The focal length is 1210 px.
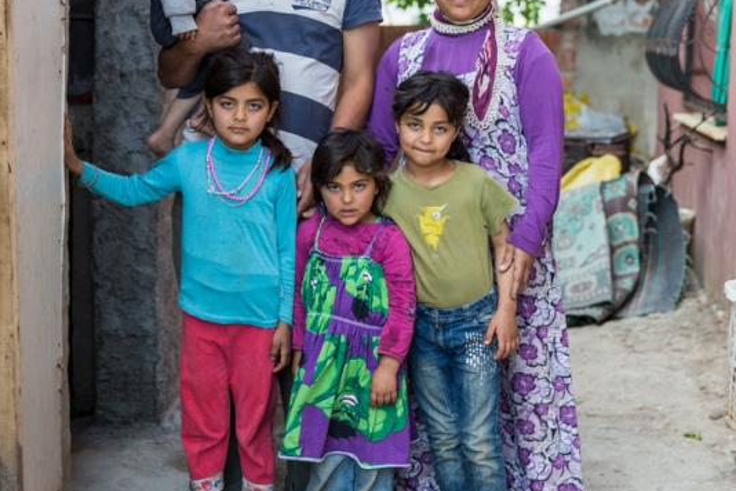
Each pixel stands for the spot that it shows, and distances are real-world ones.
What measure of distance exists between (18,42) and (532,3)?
10896 millimetres

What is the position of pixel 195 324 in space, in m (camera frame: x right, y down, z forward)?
(-0.44, 0.20, 3.10)

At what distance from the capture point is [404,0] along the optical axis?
468 inches

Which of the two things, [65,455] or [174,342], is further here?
[174,342]

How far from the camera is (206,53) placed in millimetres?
3064

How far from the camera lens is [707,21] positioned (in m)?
7.26

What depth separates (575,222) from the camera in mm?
7099

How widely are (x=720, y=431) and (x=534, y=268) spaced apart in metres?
1.64

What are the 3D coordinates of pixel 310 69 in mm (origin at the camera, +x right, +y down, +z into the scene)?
(-150, -461, 3139)

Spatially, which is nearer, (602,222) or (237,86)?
(237,86)

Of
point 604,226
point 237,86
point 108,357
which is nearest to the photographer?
point 237,86

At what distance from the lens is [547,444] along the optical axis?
340 centimetres

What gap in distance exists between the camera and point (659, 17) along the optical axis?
796cm

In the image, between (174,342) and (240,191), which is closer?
(240,191)

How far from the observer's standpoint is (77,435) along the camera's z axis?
414 cm

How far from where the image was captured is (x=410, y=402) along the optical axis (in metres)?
3.35

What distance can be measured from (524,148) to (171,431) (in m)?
1.72

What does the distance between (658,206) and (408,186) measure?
171 inches

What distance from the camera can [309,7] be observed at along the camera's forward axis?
122 inches

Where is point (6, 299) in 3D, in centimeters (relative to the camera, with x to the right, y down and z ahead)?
(-76, 11, 251)

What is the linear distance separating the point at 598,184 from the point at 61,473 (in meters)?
4.59

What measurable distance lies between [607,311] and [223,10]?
4.07 metres

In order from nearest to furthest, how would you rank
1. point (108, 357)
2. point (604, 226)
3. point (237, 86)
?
1. point (237, 86)
2. point (108, 357)
3. point (604, 226)
